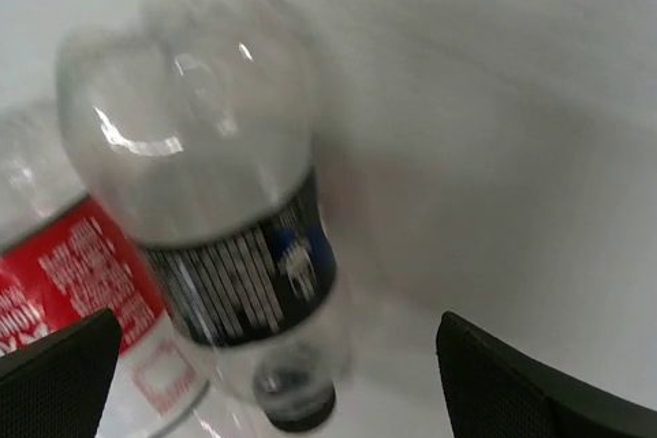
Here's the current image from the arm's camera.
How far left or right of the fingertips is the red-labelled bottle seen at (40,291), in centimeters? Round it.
8 left

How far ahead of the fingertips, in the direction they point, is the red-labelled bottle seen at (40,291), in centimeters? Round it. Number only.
2

